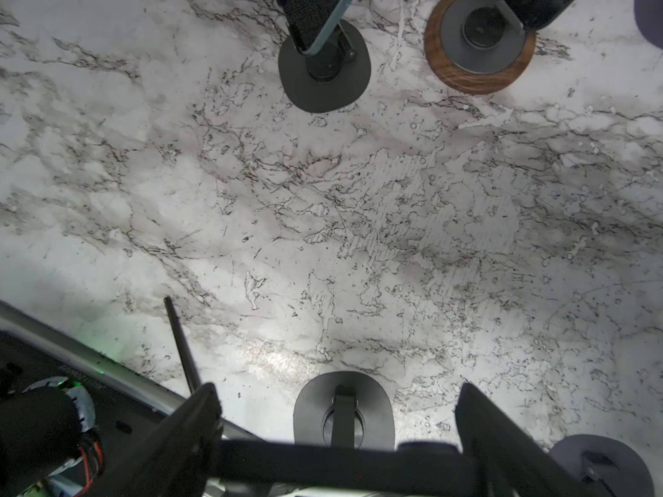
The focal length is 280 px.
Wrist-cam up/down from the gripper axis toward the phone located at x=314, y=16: Up
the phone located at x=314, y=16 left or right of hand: Left
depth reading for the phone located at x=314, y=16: 190mm
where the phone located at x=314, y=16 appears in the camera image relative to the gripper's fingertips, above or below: Above
